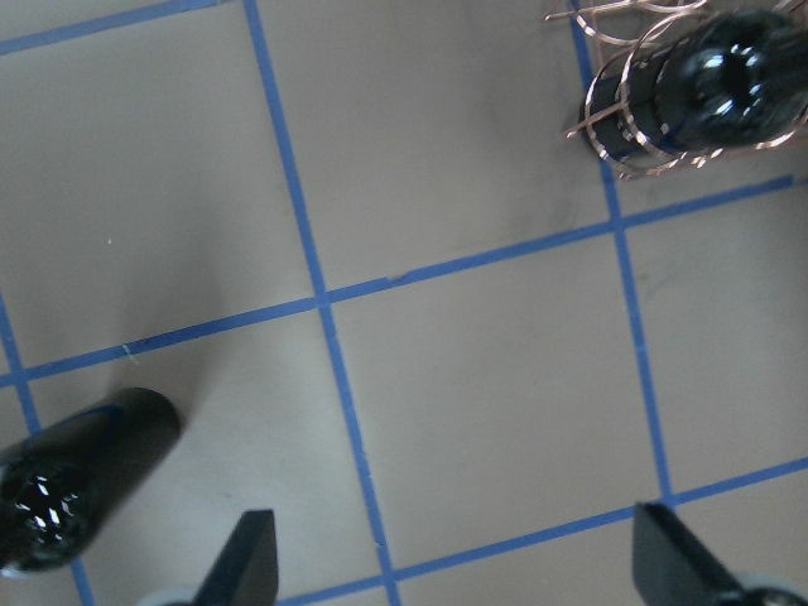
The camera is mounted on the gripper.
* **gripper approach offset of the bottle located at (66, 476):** 148 millimeters.
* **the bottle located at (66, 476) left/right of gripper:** Left.
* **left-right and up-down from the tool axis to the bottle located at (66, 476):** Left by 194 millimeters / down by 48 millimeters.
